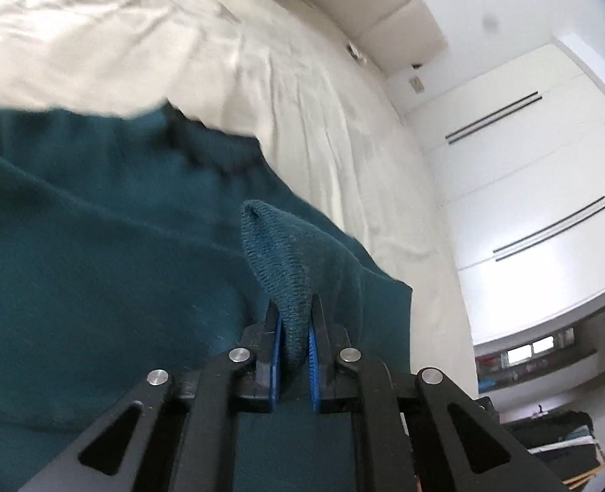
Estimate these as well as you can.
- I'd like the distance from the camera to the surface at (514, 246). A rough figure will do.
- approximately 5ft
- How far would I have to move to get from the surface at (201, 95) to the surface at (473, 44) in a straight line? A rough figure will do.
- approximately 8ft
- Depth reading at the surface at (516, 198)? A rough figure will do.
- approximately 5ft
